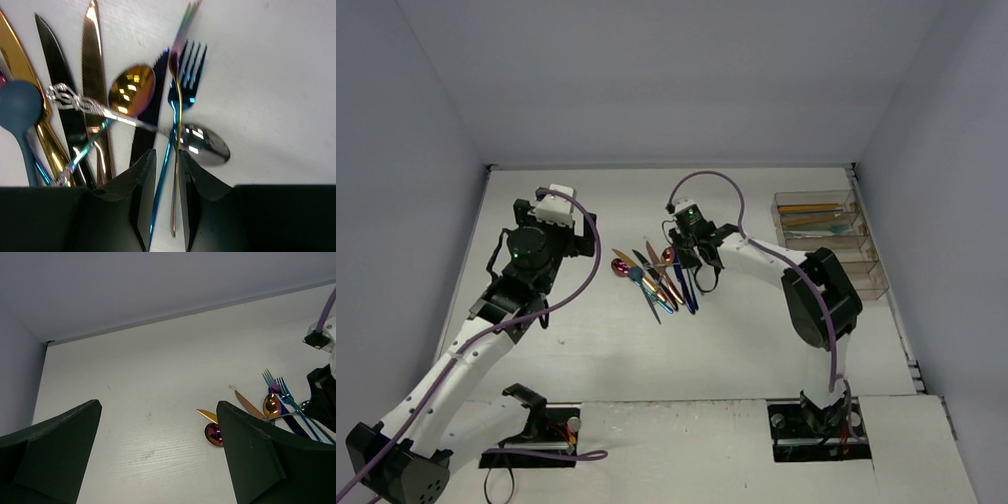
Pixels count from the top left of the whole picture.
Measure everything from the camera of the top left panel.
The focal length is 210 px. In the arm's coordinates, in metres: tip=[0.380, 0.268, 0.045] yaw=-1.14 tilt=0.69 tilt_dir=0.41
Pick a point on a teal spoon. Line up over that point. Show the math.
Teal spoon: at (18, 101)
Where the gripper would land: (166, 140)
Error right in the picture ~ -0.122 m
Error up in the picture ~ 0.038 m
Picture right, in the arm's axes = (cos(yaw), sin(yaw)) = (cos(-1.14), sin(-1.14)) = (0.418, -0.909)
Picture up, in the arm's axes = (-sin(yaw), cos(yaw)) = (0.909, 0.418)
Move = error right * picture right + error up * picture up = -0.122 * (0.418, -0.909) + 0.038 * (0.909, 0.418) = (-0.016, 0.127) m
Target = tip + move = (0.380, 0.268) + (-0.016, 0.127) = (0.364, 0.395) m
Distance to move = sqrt((-0.016)**2 + 0.127**2) = 0.128 m
Lined up before moving (within 0.02 m)? 0.128 >= 0.02, so no
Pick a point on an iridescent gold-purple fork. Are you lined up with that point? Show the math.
Iridescent gold-purple fork: at (180, 111)
Where the gripper would land: (166, 140)
Error right in the picture ~ 0.013 m
Error up in the picture ~ 0.027 m
Picture right, in the arm's axes = (cos(yaw), sin(yaw)) = (cos(-1.14), sin(-1.14)) = (0.418, -0.909)
Picture up, in the arm's axes = (-sin(yaw), cos(yaw)) = (0.909, 0.418)
Move = error right * picture right + error up * picture up = 0.013 * (0.418, -0.909) + 0.027 * (0.909, 0.418) = (0.030, -0.001) m
Target = tip + move = (0.380, 0.268) + (0.030, -0.001) = (0.410, 0.267) m
Distance to move = sqrt(0.030**2 + (-0.001)**2) = 0.030 m
Lined up (within 0.02 m)? 0.030 >= 0.02, so no
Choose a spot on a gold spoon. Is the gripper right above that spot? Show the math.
Gold spoon: at (131, 89)
Where the gripper would land: (166, 140)
Error right in the picture ~ -0.028 m
Error up in the picture ~ 0.047 m
Picture right, in the arm's axes = (cos(yaw), sin(yaw)) = (cos(-1.14), sin(-1.14)) = (0.418, -0.909)
Picture up, in the arm's axes = (-sin(yaw), cos(yaw)) = (0.909, 0.418)
Move = error right * picture right + error up * picture up = -0.028 * (0.418, -0.909) + 0.047 * (0.909, 0.418) = (0.031, 0.045) m
Target = tip + move = (0.380, 0.268) + (0.031, 0.045) = (0.411, 0.313) m
Distance to move = sqrt(0.031**2 + 0.045**2) = 0.055 m
Lined up (within 0.02 m)? 0.055 >= 0.02, so no
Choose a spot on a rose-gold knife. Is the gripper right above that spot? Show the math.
Rose-gold knife: at (93, 58)
Where the gripper would land: (166, 140)
Error right in the picture ~ -0.061 m
Error up in the picture ~ 0.073 m
Picture right, in the arm's axes = (cos(yaw), sin(yaw)) = (cos(-1.14), sin(-1.14)) = (0.418, -0.909)
Picture up, in the arm's axes = (-sin(yaw), cos(yaw)) = (0.909, 0.418)
Move = error right * picture right + error up * picture up = -0.061 * (0.418, -0.909) + 0.073 * (0.909, 0.418) = (0.041, 0.086) m
Target = tip + move = (0.380, 0.268) + (0.041, 0.086) = (0.421, 0.354) m
Distance to move = sqrt(0.041**2 + 0.086**2) = 0.095 m
Lined up (within 0.02 m)? 0.095 >= 0.02, so no
